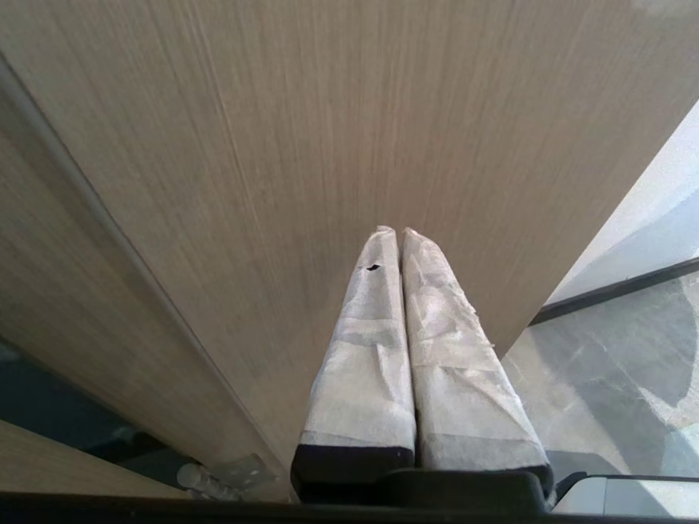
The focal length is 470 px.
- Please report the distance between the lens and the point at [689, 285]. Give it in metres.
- 0.891 metres from the camera.
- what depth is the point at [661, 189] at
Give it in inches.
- The point at [661, 189] sits about 23.2 inches away.
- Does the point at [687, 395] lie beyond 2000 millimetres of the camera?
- no
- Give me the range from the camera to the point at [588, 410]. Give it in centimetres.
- The depth is 76.8 centimetres.
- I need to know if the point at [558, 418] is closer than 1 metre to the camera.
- yes
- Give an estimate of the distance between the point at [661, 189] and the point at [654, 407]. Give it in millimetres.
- Approximately 394 millimetres.
